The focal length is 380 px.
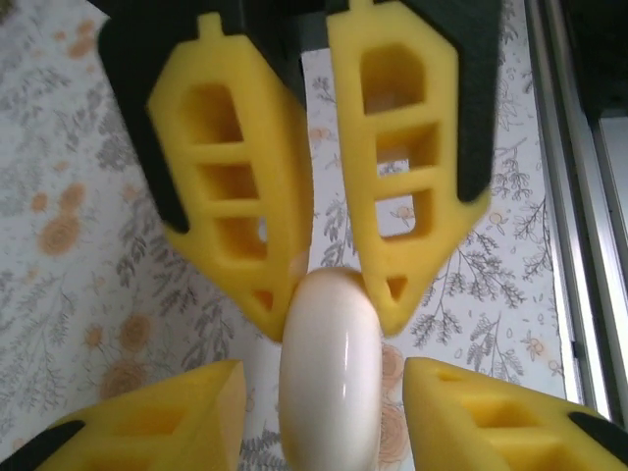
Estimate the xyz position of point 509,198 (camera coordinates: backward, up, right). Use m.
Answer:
(-0.294, 0.029, 0.149)

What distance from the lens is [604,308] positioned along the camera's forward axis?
254 millimetres

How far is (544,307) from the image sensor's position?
0.26m

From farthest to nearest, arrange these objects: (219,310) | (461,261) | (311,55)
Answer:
(311,55)
(219,310)
(461,261)

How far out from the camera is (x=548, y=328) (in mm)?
252

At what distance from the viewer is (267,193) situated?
2.83 inches

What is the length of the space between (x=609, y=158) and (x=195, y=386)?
1.132 feet

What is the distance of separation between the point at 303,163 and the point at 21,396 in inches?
13.67

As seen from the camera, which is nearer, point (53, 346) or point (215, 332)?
point (215, 332)

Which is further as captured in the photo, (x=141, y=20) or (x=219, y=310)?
(x=219, y=310)

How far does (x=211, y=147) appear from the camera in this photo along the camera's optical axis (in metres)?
0.07

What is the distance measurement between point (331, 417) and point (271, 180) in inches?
1.77

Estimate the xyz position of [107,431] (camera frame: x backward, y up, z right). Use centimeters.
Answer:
(-6.1, -3.2, -3.4)

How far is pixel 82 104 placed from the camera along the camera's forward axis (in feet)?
1.47

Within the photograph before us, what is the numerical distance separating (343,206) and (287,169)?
0.25 metres

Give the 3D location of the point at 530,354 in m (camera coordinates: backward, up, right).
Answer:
(-0.247, -0.077, 0.139)

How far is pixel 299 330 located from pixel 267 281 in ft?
0.04

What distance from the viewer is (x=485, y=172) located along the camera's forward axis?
6.5cm

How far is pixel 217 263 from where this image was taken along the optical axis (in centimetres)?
7.8

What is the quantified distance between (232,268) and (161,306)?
266mm

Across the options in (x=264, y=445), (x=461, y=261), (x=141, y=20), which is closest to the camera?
(x=141, y=20)

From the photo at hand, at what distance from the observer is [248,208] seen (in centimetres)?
7.3

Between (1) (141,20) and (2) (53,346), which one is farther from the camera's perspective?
(2) (53,346)
